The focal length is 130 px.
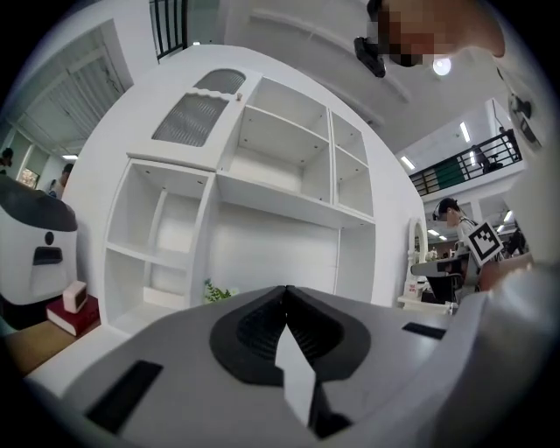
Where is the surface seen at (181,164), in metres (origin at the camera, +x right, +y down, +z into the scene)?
(-0.266, -0.153, 0.283)

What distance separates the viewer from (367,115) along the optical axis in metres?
3.100

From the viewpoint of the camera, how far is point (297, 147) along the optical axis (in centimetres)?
58.1

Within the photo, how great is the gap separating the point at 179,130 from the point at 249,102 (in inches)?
13.18

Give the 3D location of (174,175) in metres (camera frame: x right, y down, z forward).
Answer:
(-0.308, -0.136, 0.305)

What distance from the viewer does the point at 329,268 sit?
2.395ft

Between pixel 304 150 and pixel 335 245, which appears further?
pixel 335 245

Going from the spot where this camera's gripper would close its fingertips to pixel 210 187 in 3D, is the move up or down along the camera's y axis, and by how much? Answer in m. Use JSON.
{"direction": "up", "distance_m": 0.143}

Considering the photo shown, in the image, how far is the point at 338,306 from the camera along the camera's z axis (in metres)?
0.069

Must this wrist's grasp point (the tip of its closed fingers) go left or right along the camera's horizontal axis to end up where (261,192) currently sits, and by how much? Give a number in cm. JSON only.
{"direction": "left", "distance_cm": 7.5}

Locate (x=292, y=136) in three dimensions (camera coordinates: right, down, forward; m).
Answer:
(0.047, -0.380, 0.523)

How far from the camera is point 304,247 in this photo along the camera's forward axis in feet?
2.306

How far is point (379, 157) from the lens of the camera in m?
1.138

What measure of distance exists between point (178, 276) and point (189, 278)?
0.338m

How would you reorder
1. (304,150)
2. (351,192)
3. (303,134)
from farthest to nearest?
(351,192) → (304,150) → (303,134)

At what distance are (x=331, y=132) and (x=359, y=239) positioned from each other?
1.826 ft

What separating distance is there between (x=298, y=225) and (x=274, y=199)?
30.2 cm

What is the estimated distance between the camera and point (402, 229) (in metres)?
1.056

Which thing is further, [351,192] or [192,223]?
[351,192]

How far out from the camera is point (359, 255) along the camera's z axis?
61.2 cm

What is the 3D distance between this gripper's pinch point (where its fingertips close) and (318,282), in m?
0.678

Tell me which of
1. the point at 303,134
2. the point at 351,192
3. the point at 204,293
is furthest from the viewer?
the point at 351,192

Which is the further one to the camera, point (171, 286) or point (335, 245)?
point (335, 245)

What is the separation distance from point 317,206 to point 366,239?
0.346 m

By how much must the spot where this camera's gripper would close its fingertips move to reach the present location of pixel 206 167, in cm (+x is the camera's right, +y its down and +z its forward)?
(-20.6, -19.8, 19.3)

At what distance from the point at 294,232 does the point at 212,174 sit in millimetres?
495

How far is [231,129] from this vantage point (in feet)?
1.122
